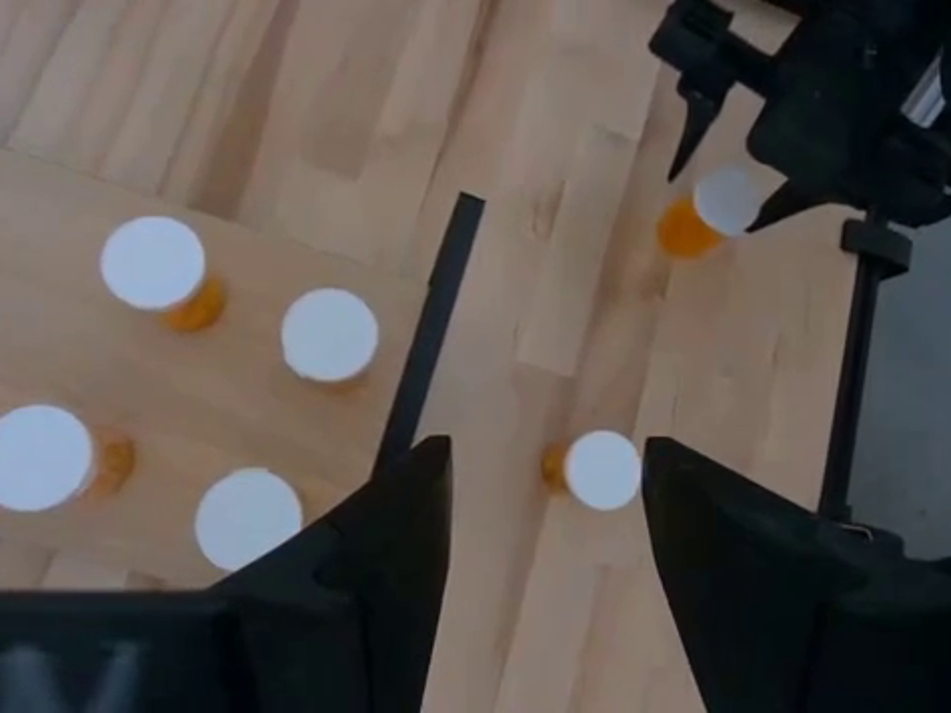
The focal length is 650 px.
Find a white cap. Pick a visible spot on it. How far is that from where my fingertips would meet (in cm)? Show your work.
Where the fingertips would meet: at (557, 471), depth ~ 11.0 cm
White cap: at (249, 505), depth ~ 29.0 cm
Forward = object depth - fingertip depth = 29.0 - 11.0 = 18.0 cm
Right of the fingertips ~ -12.1 cm
Down from the fingertips ~ 4.7 cm
Distance = sqrt(forward**2 + right**2 + down**2) = sqrt(18.0**2 + (-12.1)**2 + 4.7**2) = 22.2 cm
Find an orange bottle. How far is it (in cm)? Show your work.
Position in the image: (707, 219)
Opposite edges: (658, 239), (754, 189)
Span in the image = sqrt((754 - 658)**2 + (239 - 189)**2) = 108 px
Physical span ~ 7.3 cm
Distance = focal length * physical span / span in the image = 650 * 7.3 / 108 = 43.9 cm
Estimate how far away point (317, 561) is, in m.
0.064
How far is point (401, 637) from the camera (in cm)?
7.2
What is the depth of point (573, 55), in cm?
49.4
